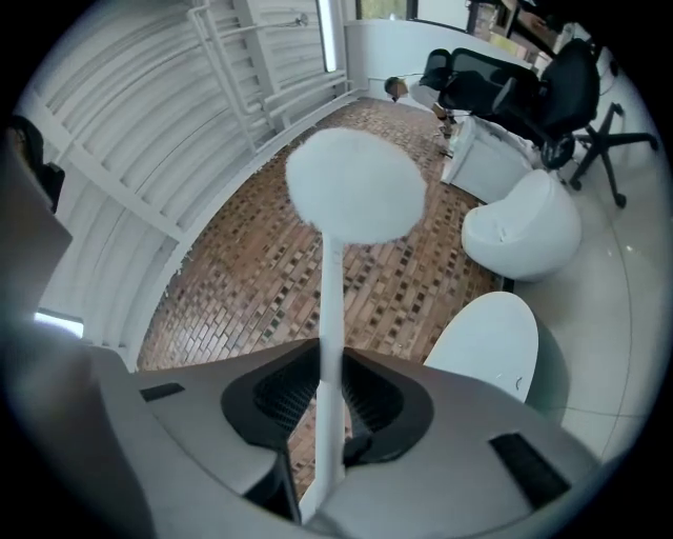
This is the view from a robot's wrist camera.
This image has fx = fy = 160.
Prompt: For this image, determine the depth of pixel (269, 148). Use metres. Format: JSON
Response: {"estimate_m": 1.436}

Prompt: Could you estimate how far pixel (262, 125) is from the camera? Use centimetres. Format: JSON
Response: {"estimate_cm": 150.3}

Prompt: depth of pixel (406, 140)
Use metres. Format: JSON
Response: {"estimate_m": 1.398}

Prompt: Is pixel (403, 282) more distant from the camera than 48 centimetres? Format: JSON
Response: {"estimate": true}

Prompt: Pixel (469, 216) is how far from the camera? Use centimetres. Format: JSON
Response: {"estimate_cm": 81.6}

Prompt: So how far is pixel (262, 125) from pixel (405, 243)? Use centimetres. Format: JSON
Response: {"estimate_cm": 215.7}

